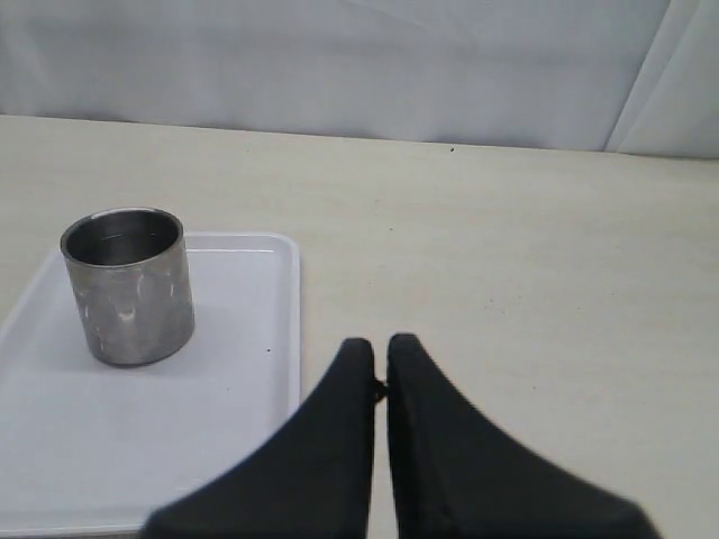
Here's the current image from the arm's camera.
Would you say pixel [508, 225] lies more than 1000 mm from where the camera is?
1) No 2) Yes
1)

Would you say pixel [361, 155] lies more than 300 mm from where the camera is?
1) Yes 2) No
1)

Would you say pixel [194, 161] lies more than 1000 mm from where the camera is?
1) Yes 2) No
2)

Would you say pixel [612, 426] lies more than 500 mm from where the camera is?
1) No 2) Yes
1)

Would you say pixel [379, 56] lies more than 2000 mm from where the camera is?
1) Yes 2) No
2)

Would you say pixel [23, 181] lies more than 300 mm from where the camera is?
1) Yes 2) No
1)

